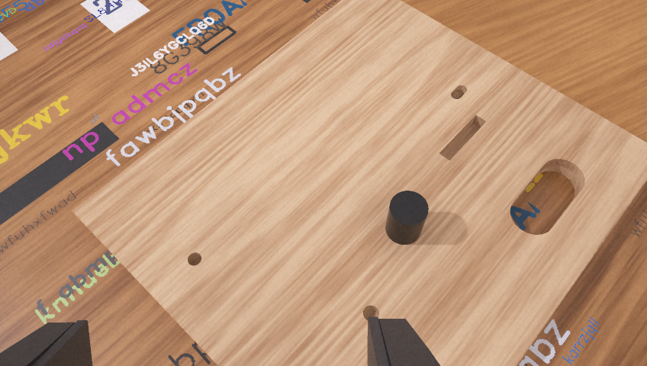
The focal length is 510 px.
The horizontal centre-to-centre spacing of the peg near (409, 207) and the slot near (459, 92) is 77 mm.
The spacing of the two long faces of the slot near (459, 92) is 5 mm.
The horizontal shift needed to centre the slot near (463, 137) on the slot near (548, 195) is 43 mm.
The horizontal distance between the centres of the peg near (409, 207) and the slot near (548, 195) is 63 mm.
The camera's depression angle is 60°.
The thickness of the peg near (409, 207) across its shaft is 14 mm.
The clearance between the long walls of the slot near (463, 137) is 6 mm.
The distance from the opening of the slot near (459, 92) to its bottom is 7 mm.
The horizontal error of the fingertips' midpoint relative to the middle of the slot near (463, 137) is 134 mm.
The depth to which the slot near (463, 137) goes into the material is 7 mm.
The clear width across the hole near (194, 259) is 5 mm.
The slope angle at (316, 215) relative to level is 0°.
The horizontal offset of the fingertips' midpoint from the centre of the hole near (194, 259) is 59 mm.
